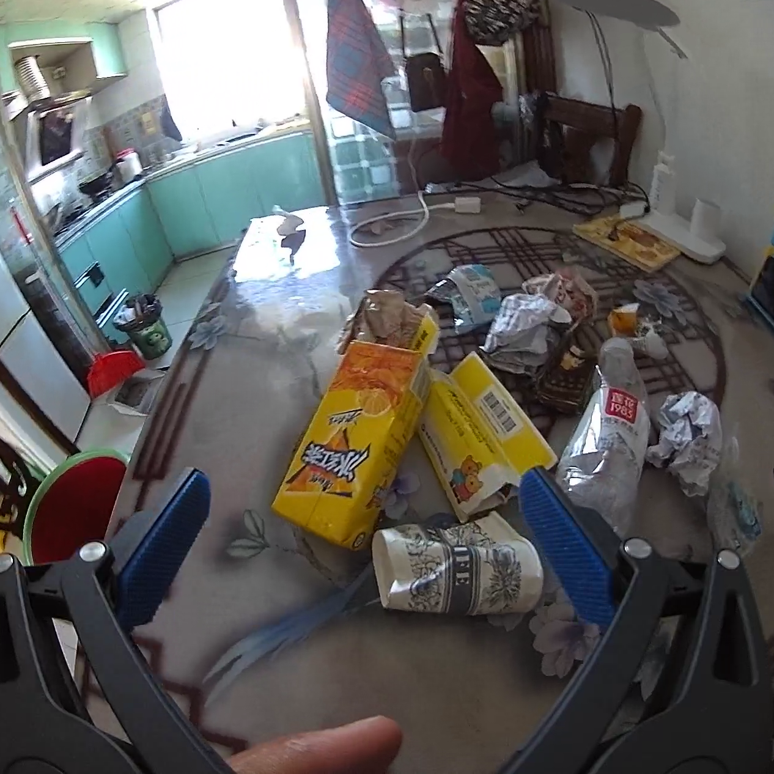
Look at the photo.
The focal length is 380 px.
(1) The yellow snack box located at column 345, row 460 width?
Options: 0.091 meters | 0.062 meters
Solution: 0.062 meters
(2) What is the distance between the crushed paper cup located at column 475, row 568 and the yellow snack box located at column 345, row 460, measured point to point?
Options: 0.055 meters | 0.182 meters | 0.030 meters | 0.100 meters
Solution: 0.100 meters
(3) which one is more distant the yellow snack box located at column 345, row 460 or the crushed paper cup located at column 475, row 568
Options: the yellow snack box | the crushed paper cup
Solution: the yellow snack box
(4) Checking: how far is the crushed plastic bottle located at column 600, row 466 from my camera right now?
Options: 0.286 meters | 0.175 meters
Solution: 0.175 meters
